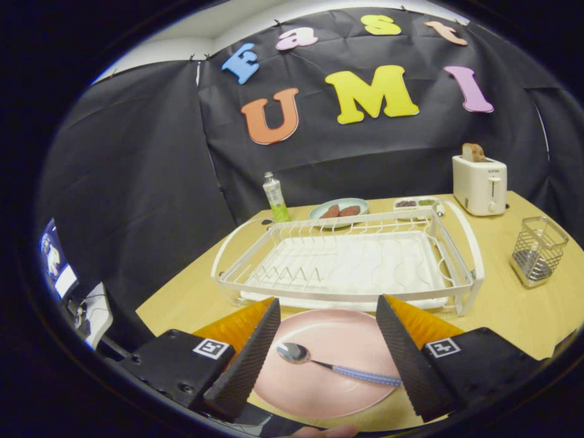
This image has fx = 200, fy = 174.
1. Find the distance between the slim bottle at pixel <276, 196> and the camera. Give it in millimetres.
639 mm
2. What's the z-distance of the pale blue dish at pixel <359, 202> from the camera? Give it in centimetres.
67.3 cm
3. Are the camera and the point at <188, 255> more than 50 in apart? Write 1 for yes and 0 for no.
0
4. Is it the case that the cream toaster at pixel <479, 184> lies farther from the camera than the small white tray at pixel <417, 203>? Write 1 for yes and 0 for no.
0
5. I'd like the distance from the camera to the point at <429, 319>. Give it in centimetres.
8.2 cm
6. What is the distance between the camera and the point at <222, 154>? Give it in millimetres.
961 mm
